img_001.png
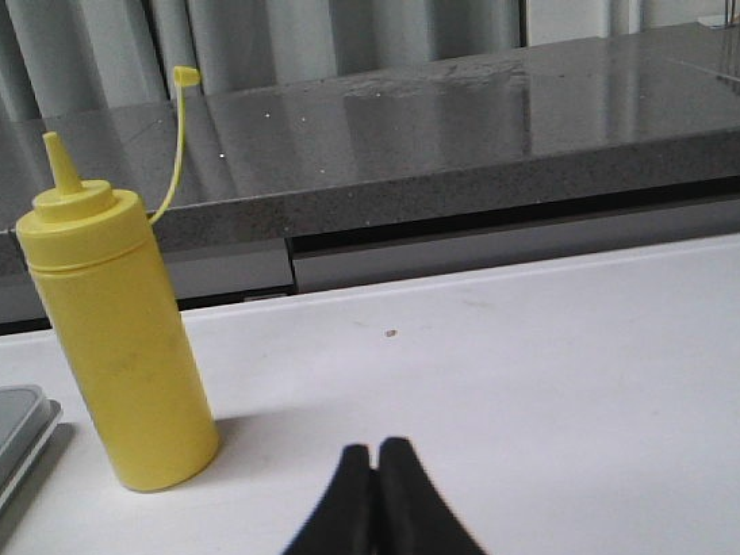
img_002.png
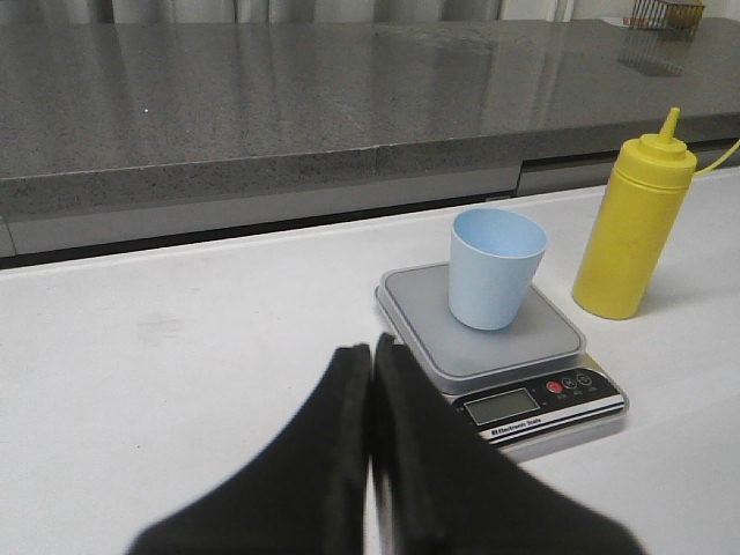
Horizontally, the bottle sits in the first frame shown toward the left.
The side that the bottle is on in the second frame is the right.
